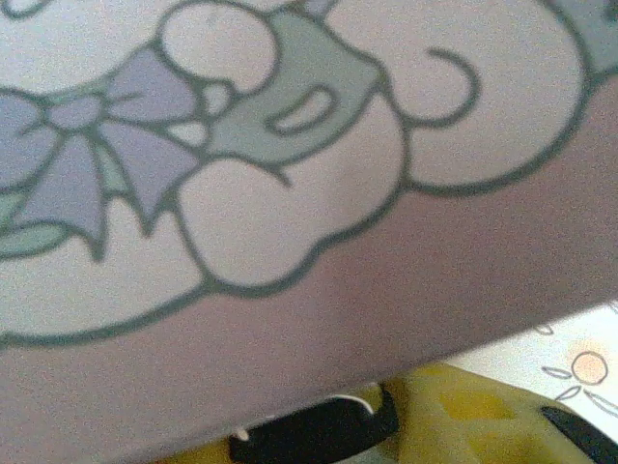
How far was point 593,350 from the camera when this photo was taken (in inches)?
3.73
